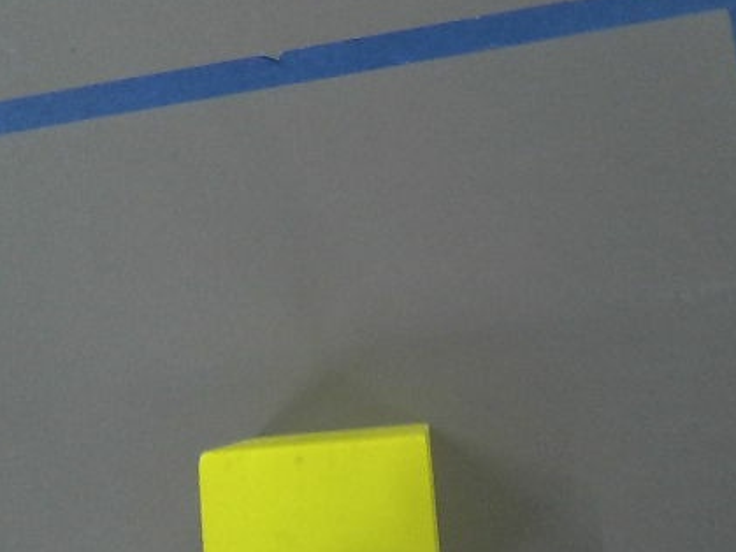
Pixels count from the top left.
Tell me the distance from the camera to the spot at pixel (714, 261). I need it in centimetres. The spot at pixel (714, 261) lies at roughly 22.2 cm from the camera.
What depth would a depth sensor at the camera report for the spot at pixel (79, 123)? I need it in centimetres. From where the picture was taken, the spot at pixel (79, 123) is about 24.5 cm away.
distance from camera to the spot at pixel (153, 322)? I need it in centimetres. The distance between the camera and the spot at pixel (153, 322) comes out to 23.5 cm.
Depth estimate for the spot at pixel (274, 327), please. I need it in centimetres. The spot at pixel (274, 327) lies at roughly 23.2 cm from the camera.
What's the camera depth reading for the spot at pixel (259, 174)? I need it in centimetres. Seen from the camera, the spot at pixel (259, 174) lies at a depth of 23.8 cm.
